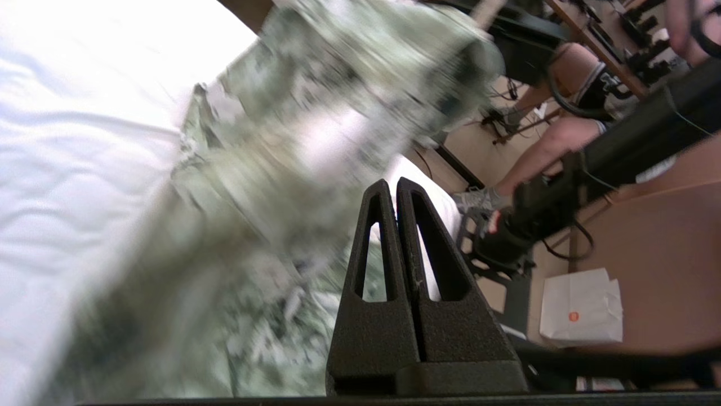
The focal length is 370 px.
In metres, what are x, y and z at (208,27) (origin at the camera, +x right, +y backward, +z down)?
(-0.252, -0.604, -0.299)

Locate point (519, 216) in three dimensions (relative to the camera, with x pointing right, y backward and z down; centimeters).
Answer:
(24.8, -57.1, 1.3)

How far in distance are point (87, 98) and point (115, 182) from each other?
0.418 ft

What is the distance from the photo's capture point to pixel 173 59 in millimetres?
538

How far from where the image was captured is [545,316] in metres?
1.63

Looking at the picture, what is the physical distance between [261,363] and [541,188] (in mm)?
451

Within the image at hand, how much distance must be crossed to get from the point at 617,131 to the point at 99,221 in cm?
61.3

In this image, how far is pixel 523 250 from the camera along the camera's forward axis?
0.60 metres

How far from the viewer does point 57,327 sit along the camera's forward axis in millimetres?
369

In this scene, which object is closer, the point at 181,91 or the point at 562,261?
the point at 181,91

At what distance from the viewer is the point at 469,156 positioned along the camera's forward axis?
6.362 ft

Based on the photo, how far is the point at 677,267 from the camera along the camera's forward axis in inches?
49.81

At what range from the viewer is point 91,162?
44.4 centimetres

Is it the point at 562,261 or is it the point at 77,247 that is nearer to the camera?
the point at 77,247

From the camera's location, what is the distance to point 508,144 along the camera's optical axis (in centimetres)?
215.0

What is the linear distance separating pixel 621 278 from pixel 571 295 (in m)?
0.21

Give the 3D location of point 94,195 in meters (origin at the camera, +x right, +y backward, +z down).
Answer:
(-0.313, -0.429, -0.015)

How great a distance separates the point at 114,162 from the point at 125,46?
175 millimetres

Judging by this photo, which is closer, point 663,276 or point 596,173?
point 596,173

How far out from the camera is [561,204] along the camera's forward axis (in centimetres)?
50.6

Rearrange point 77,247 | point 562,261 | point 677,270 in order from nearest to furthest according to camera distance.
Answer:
point 77,247 → point 677,270 → point 562,261

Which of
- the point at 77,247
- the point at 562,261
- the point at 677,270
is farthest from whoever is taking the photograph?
the point at 562,261

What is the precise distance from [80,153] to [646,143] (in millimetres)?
654
